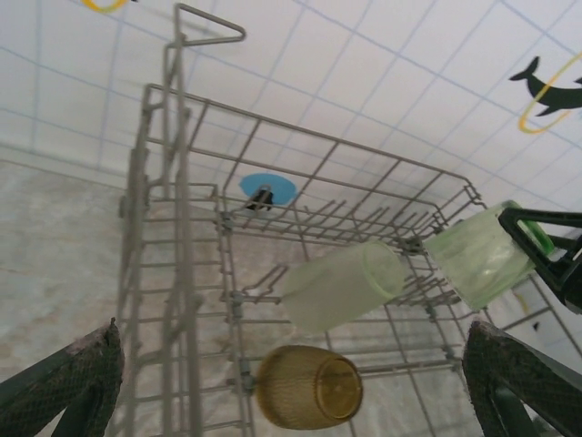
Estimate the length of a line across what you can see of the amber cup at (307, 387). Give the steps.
Real size ≈ 9.6 cm
Endpoints: (255, 387), (362, 387)
Apparent size = 362 - 255 = 107 px
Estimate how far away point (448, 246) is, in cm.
34.3
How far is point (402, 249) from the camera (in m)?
0.607
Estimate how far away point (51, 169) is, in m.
0.426
